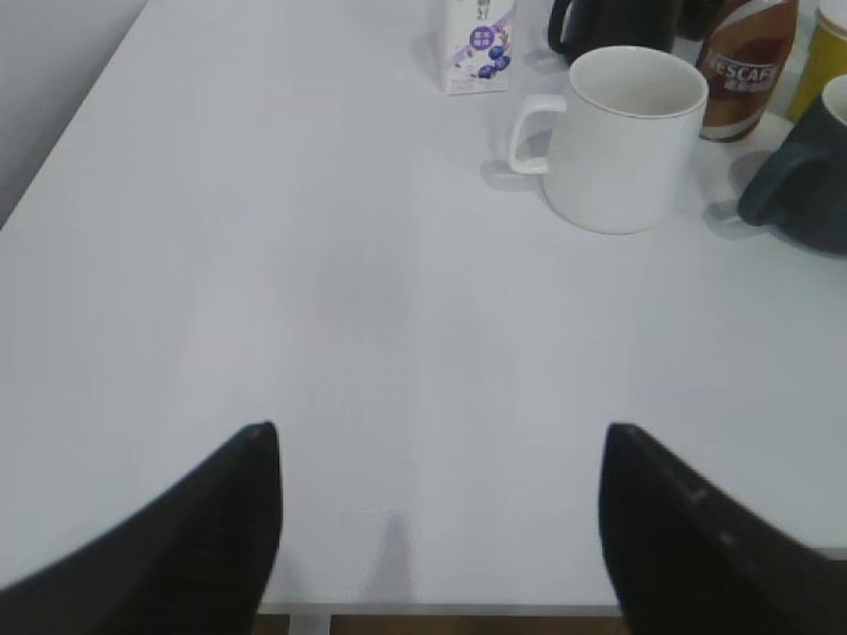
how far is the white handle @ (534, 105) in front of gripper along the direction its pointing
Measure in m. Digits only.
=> 0.311
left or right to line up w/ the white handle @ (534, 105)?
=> right
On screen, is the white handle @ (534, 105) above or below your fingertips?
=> above
